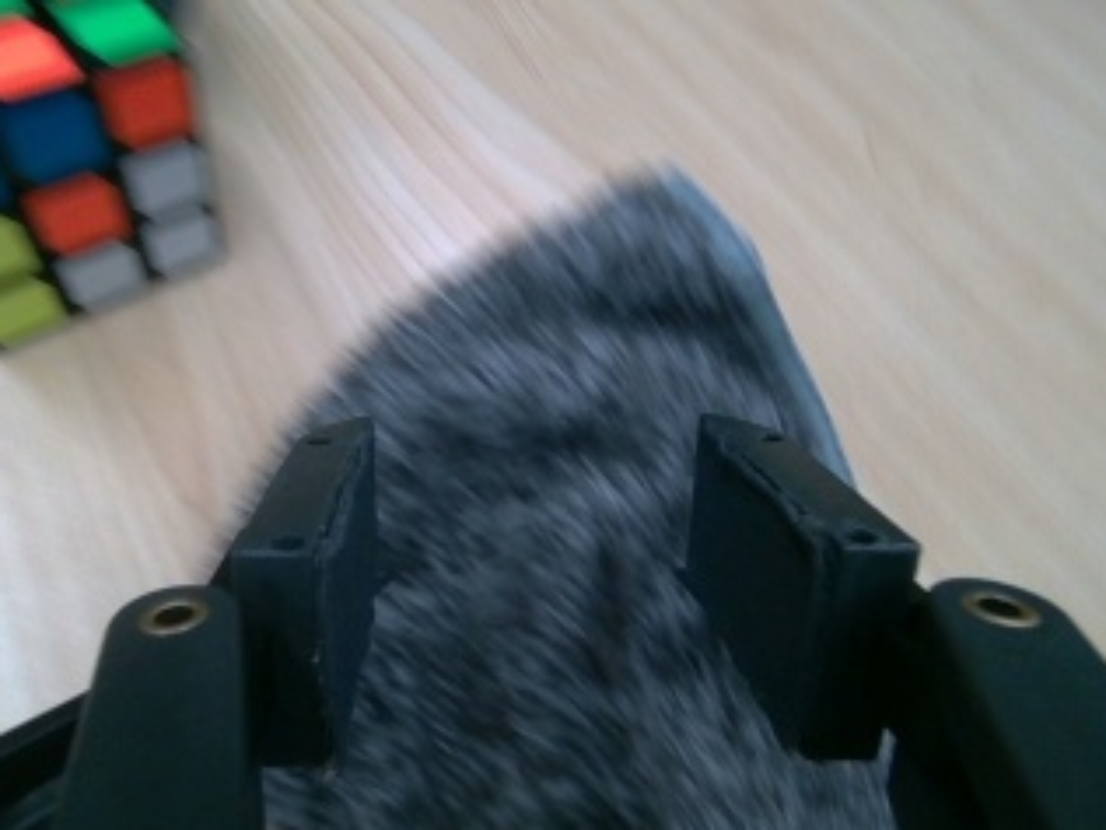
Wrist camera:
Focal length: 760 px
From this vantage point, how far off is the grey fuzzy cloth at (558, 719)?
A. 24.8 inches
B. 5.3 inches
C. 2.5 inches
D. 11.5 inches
B
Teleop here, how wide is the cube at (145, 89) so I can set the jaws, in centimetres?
1.5 centimetres.
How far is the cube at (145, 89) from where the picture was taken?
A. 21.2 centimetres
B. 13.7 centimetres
B
